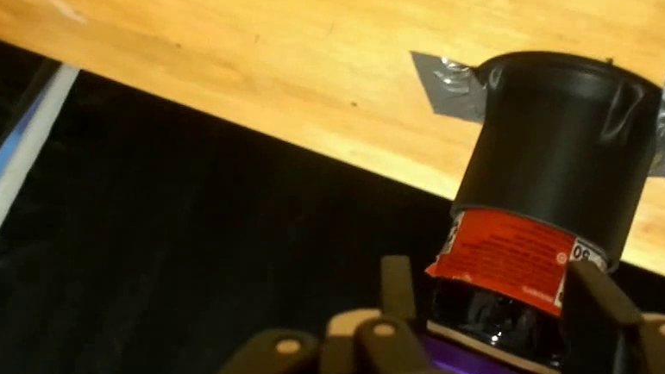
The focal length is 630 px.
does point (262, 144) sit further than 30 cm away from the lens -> Yes.
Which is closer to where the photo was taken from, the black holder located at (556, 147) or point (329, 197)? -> The closer one is the black holder located at (556, 147).
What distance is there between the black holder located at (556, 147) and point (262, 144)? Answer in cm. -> I'd say 60.7 cm.
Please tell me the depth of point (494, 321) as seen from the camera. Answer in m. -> The camera is 0.259 m from point (494, 321).
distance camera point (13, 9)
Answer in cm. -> It's 56.7 cm away.
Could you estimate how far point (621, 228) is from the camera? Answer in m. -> About 0.273 m from the camera.
